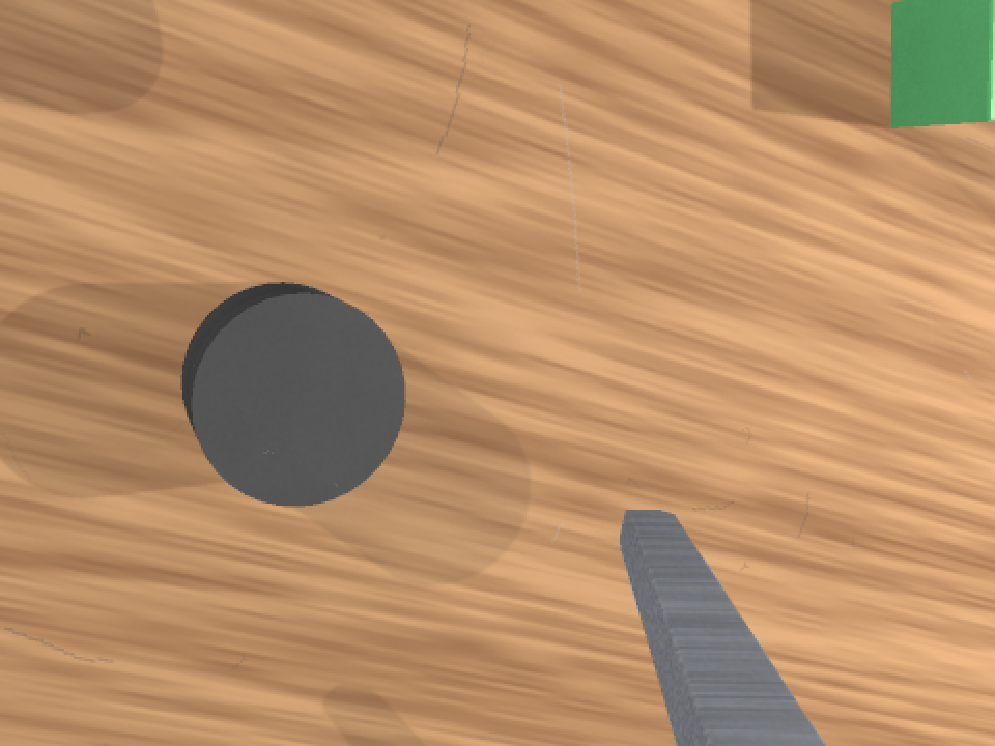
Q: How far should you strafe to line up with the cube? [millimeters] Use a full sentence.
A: The lateral move that lines the hand up with the cube is 131 mm right.
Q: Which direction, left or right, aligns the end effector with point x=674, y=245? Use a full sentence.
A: The lateral correction needed for point x=674, y=245 is to the right.
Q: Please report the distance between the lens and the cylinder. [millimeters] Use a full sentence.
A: The cylinder lies at roughly 183 mm from the camera.
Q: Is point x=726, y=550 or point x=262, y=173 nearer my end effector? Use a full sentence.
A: Looking at point x=726, y=550 and point x=262, y=173, the one closer to the robot's fingers is point x=262, y=173.
